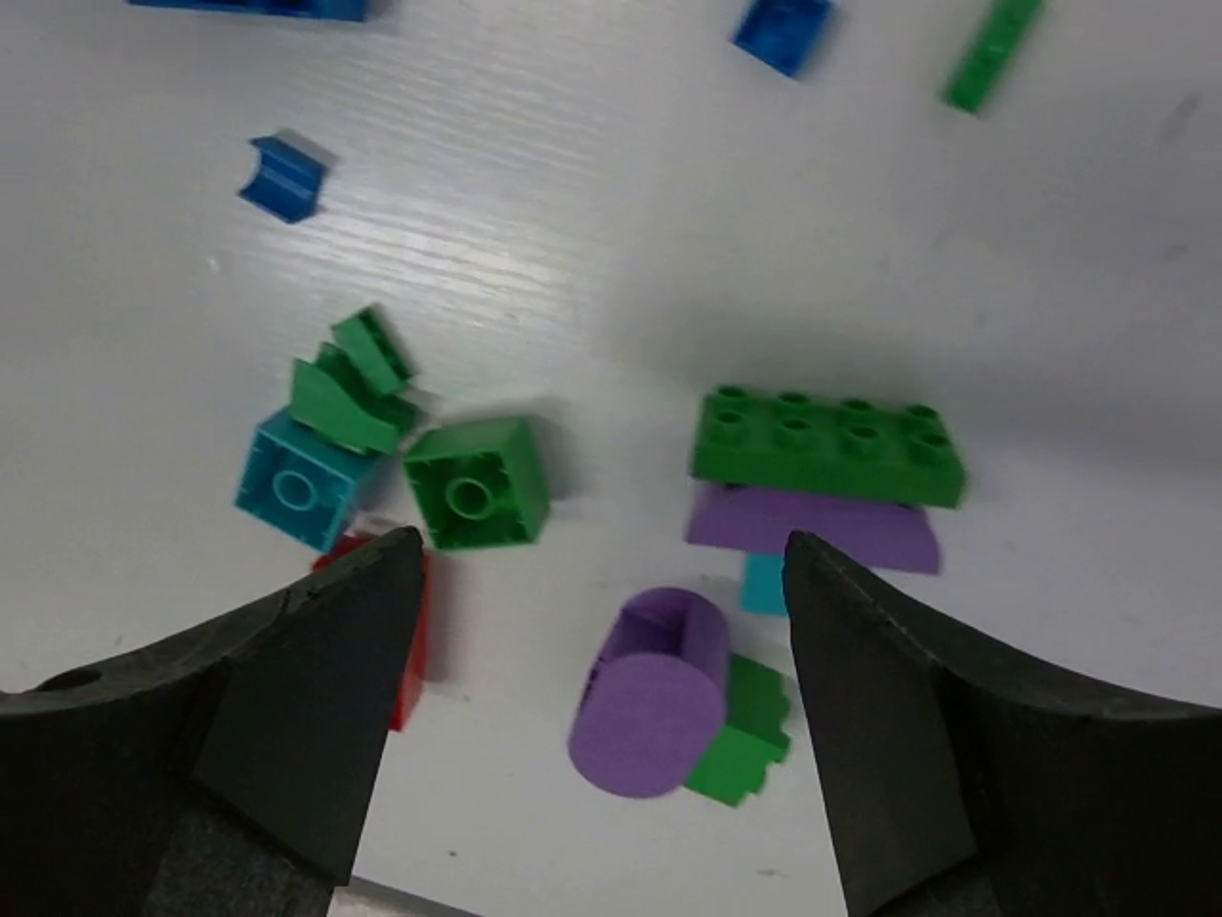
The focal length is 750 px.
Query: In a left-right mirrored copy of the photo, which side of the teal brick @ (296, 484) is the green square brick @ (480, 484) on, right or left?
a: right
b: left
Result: b
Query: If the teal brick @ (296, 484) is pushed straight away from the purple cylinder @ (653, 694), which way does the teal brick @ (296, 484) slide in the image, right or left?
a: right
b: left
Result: b
